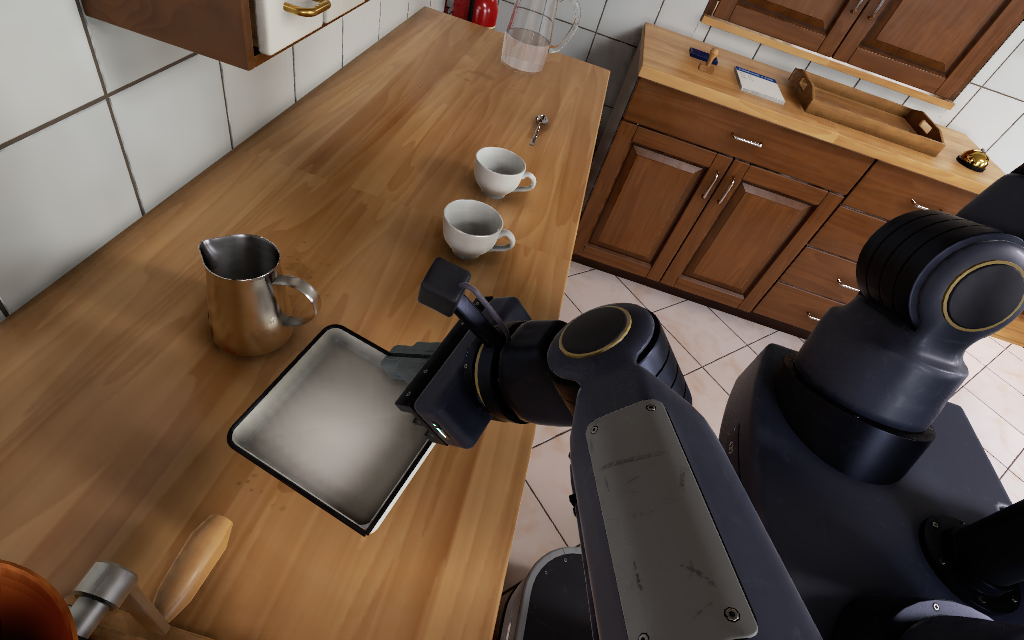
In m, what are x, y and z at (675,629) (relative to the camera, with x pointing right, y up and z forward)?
(0.047, -0.089, 0.151)

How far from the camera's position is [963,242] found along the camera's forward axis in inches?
18.07

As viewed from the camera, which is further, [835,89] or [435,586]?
[835,89]

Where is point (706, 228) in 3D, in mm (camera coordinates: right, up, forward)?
(733, 345, 1967)

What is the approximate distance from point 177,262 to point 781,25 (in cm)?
211.5

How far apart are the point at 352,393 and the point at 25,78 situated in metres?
0.42

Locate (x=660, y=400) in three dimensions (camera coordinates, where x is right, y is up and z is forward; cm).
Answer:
(6.6, -3.6, 23.2)

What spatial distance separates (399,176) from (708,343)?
162.9 cm

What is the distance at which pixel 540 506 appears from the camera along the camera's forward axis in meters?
1.47

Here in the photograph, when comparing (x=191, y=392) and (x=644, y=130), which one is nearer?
(x=191, y=392)

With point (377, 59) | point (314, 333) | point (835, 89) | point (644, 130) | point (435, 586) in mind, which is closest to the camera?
point (435, 586)

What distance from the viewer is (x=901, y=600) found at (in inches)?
15.87

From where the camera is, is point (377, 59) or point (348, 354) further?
point (377, 59)

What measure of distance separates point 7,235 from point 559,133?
933 millimetres

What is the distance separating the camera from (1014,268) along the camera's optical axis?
1.480 feet

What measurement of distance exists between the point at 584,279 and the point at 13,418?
6.298 feet

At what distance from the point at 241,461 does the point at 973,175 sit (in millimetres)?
2191

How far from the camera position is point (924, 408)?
0.51 metres

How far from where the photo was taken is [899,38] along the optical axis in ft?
6.06

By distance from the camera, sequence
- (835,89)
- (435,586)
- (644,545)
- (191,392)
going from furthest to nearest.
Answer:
(835,89)
(191,392)
(435,586)
(644,545)

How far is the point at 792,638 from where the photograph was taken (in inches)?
5.77

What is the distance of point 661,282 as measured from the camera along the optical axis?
2175mm

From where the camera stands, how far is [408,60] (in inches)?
47.78
